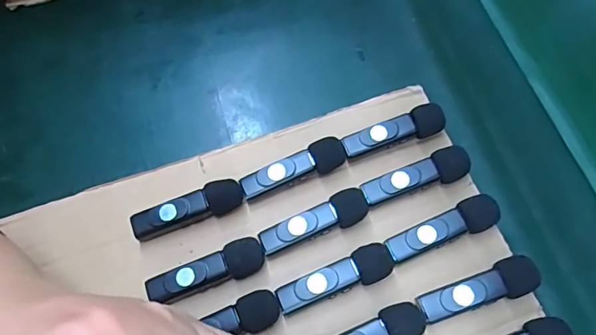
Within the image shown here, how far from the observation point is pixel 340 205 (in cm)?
26.7

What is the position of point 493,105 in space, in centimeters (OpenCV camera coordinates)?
(12.7, -4.0, 30.6)

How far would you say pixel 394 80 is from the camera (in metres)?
0.31

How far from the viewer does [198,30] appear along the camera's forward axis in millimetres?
341

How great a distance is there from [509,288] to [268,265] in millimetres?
128

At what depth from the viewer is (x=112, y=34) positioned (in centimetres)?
34.9

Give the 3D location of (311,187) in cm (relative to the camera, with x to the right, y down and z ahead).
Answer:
(0.8, 1.2, 28.7)

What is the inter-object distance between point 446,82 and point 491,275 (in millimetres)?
128

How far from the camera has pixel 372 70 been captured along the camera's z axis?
0.32 m

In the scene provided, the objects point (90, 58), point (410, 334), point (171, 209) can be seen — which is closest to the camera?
point (410, 334)

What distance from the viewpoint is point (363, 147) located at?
0.28m

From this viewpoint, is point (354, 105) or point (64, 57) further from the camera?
point (64, 57)

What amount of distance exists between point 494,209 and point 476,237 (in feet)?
0.07

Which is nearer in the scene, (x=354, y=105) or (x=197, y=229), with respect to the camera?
(x=197, y=229)

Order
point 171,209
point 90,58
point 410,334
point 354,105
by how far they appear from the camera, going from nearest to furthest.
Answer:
point 410,334
point 171,209
point 354,105
point 90,58

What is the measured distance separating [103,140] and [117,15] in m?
0.11

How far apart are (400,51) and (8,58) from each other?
0.28 meters

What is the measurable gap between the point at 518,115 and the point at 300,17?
16.4 centimetres

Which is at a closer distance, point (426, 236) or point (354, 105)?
point (426, 236)

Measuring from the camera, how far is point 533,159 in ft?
0.96

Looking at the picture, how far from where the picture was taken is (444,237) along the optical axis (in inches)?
9.98

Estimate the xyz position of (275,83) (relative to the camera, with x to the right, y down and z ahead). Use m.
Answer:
(-0.016, -0.058, 0.322)

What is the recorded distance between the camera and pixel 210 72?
0.33 metres
